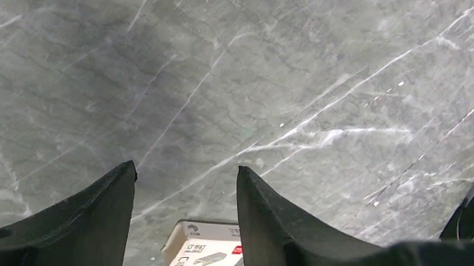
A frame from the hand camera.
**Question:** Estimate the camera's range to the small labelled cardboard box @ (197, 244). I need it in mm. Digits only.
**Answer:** 224

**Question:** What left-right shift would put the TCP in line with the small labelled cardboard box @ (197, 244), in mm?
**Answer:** right: 5

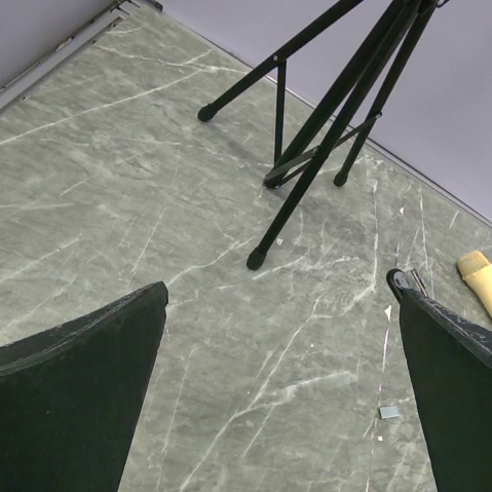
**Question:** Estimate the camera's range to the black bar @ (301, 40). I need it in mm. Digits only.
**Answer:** 395

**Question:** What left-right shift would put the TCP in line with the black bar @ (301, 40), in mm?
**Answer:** right: 4

